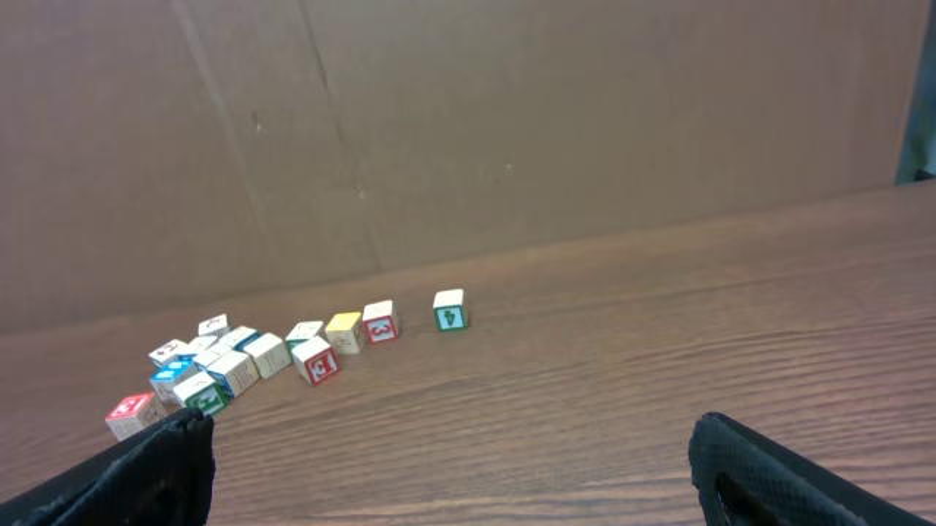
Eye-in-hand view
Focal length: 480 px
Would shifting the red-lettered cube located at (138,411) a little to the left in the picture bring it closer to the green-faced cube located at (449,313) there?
no
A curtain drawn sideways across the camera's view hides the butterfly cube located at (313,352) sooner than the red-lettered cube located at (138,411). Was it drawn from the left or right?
right
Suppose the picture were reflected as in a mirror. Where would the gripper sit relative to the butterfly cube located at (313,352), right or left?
left
